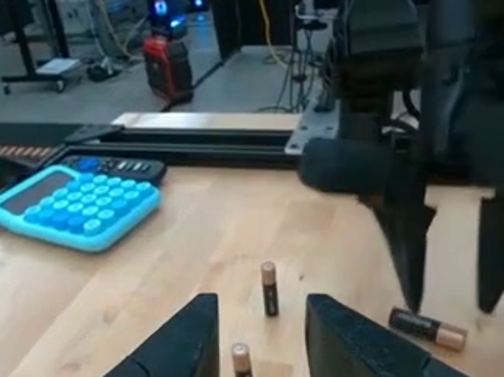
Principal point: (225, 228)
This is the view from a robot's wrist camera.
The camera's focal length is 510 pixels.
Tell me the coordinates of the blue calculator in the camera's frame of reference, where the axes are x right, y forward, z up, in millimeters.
(-147, 491, 20)

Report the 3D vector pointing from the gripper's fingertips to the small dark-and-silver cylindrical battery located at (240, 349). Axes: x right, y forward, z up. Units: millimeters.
(-1, 179, -50)

